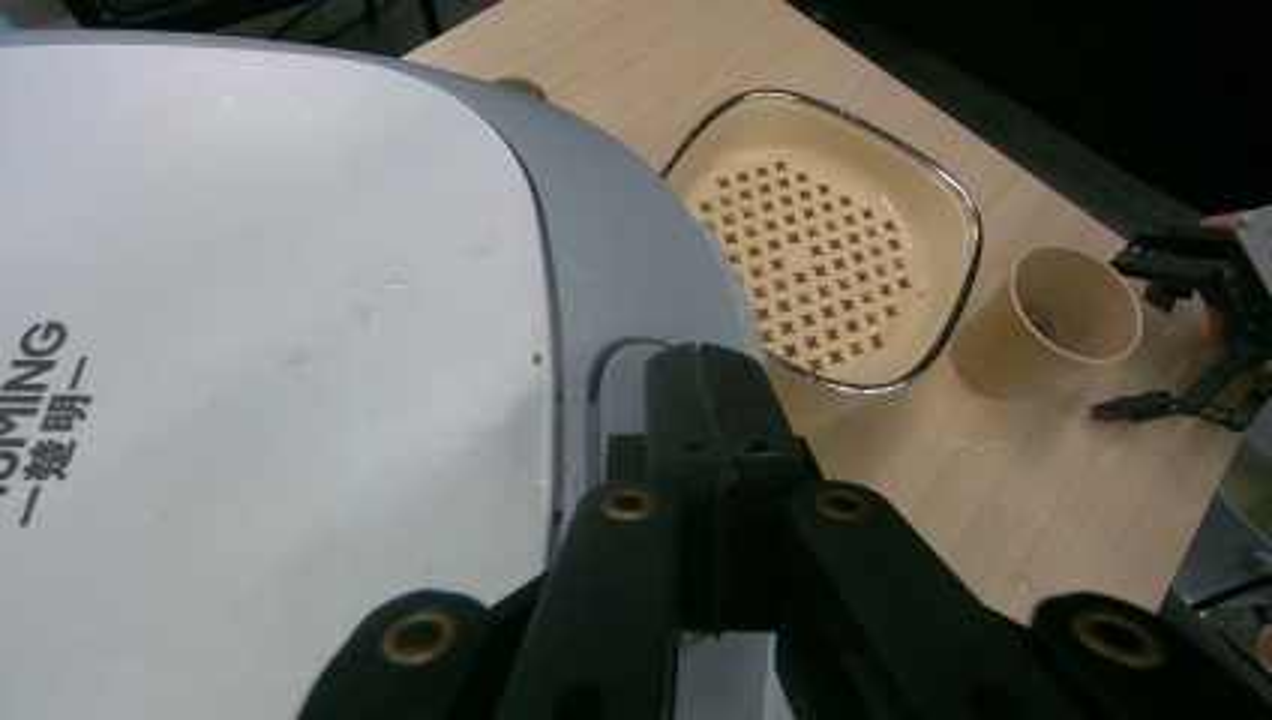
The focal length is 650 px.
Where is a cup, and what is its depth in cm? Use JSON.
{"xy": [1078, 334], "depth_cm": 37.9}
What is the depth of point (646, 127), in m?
0.47
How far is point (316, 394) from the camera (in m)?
0.10
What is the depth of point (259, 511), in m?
0.09
